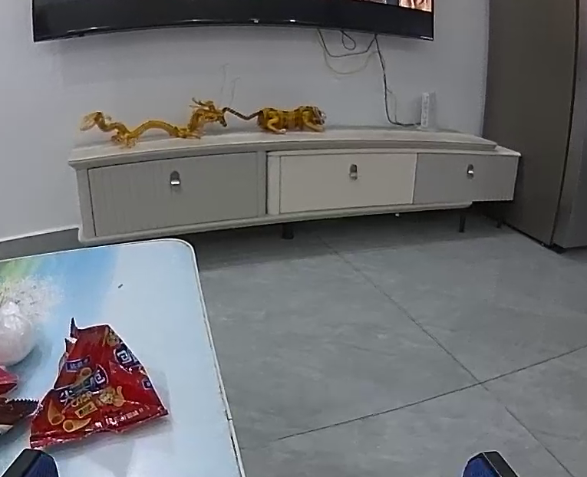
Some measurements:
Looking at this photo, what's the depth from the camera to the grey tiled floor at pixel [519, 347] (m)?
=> ~1.166 metres
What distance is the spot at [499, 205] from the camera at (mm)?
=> ~2149 millimetres
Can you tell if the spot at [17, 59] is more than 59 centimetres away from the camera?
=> yep
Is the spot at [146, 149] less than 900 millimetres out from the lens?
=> nope
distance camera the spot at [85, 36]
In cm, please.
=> ~146.3 centimetres
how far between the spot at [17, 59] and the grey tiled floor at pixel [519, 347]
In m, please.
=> ~1.857 metres
